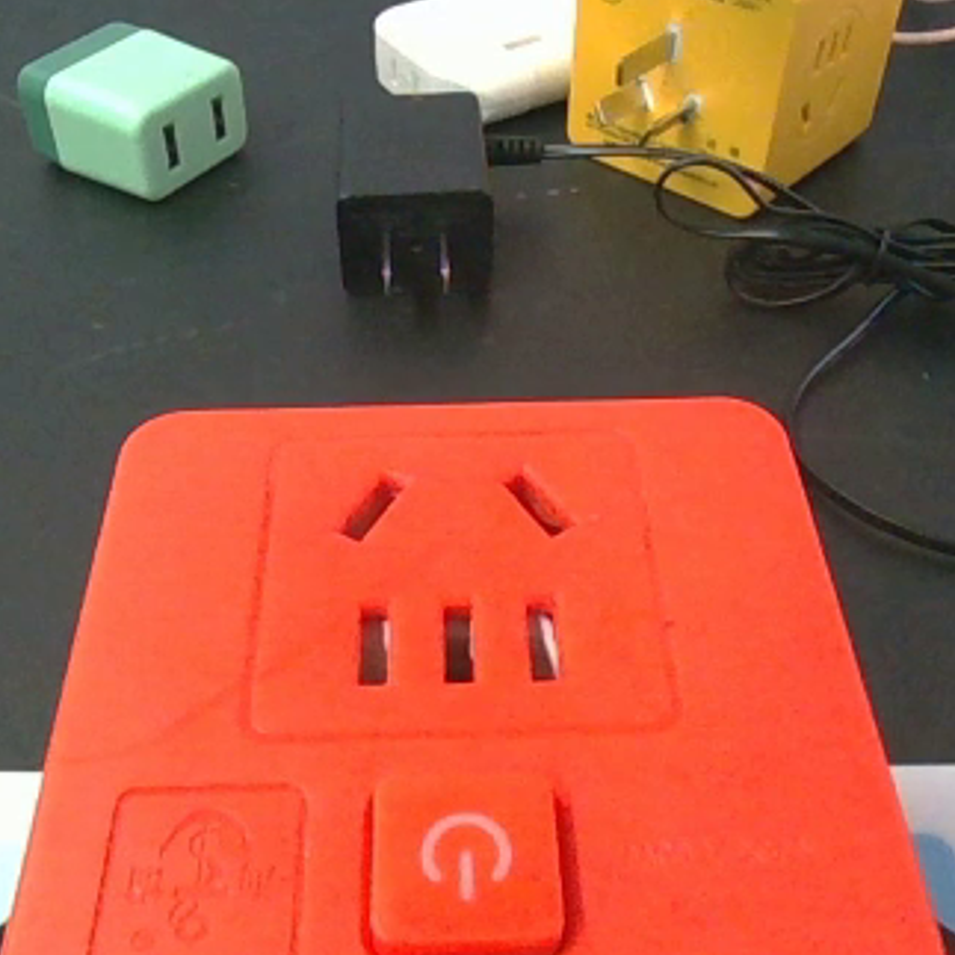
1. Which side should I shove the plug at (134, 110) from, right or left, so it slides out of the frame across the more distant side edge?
left
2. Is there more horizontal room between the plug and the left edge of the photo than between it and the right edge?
no
